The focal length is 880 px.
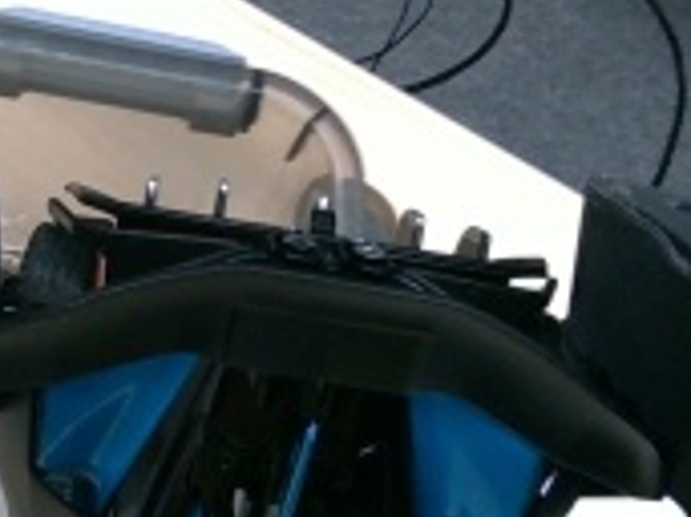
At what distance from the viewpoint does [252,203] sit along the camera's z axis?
319 millimetres

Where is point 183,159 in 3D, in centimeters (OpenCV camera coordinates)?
(-5.7, -3.5, 30.5)

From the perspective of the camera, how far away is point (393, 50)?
1.26 metres

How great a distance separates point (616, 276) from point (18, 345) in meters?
0.06

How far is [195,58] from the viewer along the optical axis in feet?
0.89

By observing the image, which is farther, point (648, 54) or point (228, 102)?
point (648, 54)

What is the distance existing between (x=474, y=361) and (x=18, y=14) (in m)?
0.24

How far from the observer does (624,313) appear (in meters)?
0.09

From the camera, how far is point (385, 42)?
126.3 cm

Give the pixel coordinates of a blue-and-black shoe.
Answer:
[268, 494]

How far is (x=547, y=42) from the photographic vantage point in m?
1.35

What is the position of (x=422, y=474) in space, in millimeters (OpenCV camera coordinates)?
(7, 21, 90)

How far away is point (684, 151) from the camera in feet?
4.41

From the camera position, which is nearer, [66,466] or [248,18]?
[66,466]

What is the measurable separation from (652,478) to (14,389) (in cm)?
5.6

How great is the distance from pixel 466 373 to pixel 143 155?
0.803 feet

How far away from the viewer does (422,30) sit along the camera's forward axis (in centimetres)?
129.1
